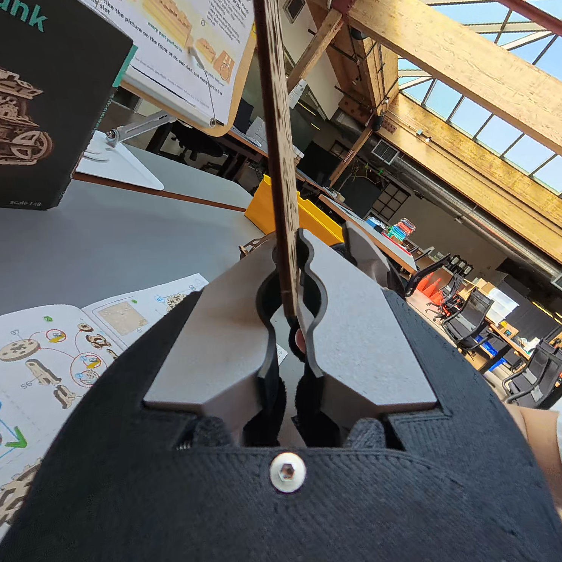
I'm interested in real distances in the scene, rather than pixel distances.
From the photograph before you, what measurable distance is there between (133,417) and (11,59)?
0.252m

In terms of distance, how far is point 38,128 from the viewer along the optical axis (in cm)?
23.4

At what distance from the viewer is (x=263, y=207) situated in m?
0.675

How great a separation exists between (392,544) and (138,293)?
0.277 m

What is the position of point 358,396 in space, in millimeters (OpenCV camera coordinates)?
(17, 25, 67)

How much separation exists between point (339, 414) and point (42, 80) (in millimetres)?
284

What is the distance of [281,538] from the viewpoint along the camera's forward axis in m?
0.046

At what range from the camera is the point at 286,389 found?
310 mm

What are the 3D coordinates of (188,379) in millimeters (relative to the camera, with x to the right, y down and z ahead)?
(-21, 22, 72)

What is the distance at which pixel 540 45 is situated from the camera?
13.363 ft

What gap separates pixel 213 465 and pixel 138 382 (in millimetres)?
29

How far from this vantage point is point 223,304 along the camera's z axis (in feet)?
0.304

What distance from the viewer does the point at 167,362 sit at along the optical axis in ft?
0.251

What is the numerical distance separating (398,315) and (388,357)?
0.053ft

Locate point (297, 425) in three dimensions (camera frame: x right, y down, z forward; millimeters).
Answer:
(15, 125, 277)

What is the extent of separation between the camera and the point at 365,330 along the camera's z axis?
8.2cm

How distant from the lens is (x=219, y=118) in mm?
476

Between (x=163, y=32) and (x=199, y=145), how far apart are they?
2587 mm
